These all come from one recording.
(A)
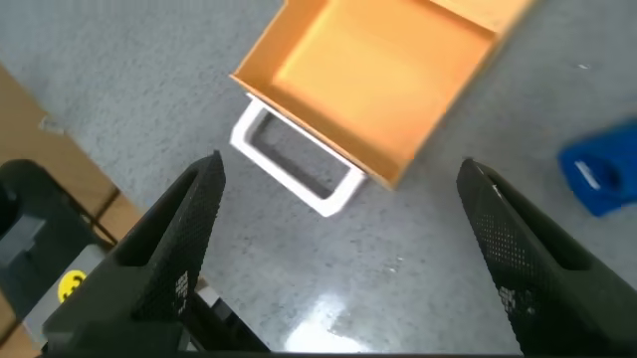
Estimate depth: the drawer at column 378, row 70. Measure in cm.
Around 35.2cm
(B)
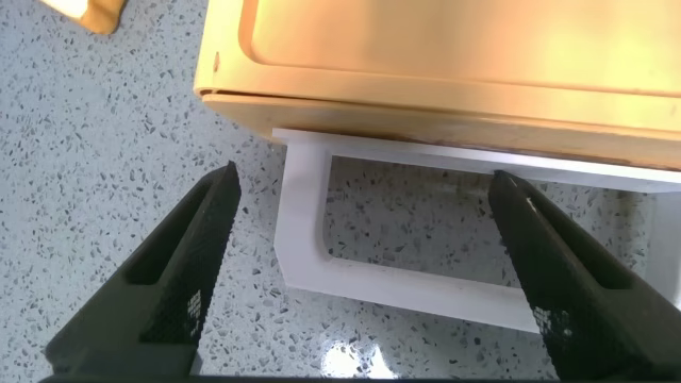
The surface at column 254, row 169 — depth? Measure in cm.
Around 17.7cm
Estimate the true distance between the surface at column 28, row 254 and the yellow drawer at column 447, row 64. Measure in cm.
Around 24.2cm
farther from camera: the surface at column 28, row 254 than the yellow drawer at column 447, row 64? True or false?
True
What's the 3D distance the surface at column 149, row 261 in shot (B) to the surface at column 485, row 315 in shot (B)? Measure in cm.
Around 10.4cm
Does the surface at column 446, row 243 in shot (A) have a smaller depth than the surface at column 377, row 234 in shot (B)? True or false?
False
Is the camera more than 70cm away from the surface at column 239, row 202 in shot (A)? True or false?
False
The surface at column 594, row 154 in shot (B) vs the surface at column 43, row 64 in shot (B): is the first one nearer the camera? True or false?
True
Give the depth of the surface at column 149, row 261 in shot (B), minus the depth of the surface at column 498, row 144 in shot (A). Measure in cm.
-22.6cm
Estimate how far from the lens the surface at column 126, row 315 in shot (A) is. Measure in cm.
Around 6.5cm
